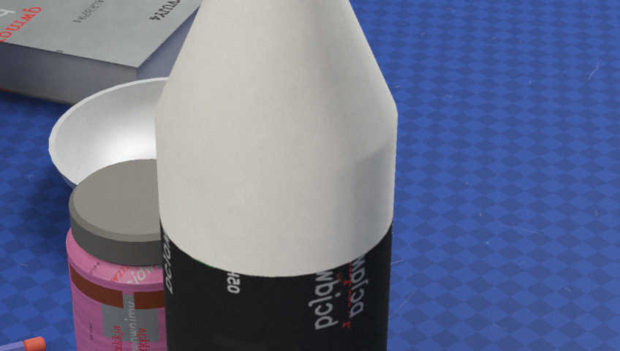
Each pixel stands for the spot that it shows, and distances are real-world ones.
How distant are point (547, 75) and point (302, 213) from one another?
0.46 metres

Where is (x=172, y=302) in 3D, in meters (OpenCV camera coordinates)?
(-0.045, 0.041, 0.469)

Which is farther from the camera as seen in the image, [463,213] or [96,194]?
[463,213]

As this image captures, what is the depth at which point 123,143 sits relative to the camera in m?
0.77

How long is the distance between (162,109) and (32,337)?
0.796 feet

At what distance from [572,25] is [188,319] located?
0.52 metres

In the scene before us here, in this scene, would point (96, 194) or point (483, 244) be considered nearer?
point (96, 194)

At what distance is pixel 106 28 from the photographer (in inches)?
32.99

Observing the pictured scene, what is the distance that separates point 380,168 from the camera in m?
0.44

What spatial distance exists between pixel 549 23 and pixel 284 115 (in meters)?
0.54

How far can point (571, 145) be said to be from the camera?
2.608 ft

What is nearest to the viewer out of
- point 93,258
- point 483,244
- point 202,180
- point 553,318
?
point 202,180

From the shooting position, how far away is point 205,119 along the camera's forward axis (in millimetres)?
423

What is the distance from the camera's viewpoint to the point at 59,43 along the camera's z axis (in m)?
0.82

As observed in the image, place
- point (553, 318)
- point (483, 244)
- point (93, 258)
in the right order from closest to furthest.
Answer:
1. point (93, 258)
2. point (553, 318)
3. point (483, 244)

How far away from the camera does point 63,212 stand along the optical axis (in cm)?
73.5

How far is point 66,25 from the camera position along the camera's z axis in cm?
84.0

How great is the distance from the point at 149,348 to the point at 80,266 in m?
0.04

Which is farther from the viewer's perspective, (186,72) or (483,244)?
(483,244)

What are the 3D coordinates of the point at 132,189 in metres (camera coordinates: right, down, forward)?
(-0.070, 0.005, 0.573)

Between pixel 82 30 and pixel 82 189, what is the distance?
11.05 inches

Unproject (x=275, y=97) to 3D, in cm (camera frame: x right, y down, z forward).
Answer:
(-1.0, -2.2, 41.6)

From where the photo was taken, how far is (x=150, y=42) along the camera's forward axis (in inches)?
32.39
